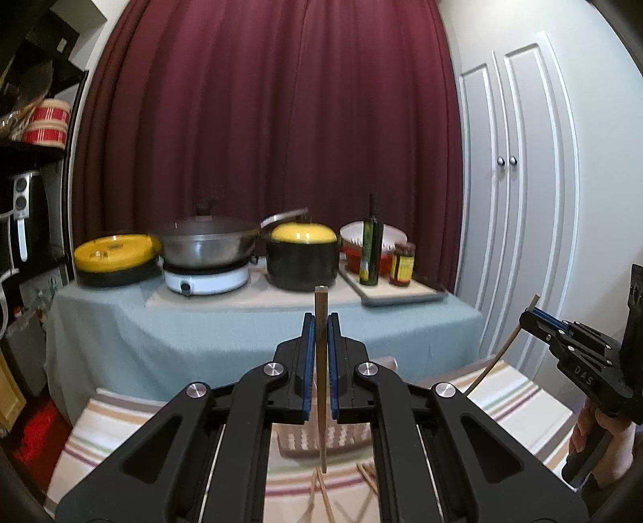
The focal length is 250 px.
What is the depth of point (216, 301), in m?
0.577
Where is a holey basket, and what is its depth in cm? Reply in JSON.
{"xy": [348, 431], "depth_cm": 29.8}
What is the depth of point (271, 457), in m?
0.293
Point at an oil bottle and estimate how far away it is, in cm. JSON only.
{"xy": [372, 246], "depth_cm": 68.4}
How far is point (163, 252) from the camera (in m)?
0.529
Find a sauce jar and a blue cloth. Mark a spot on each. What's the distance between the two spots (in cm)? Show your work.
Sauce jar: at (403, 264), depth ~ 69.8 cm
Blue cloth: at (257, 334), depth ~ 52.5 cm
Gap across the image ~ 41.0 cm
Depth gap = 69.8 - 52.5 = 17.3 cm
Total distance = sqrt(gap across the image**2 + depth gap**2) = sqrt(41.0**2 + 17.3**2) = 44.5 cm
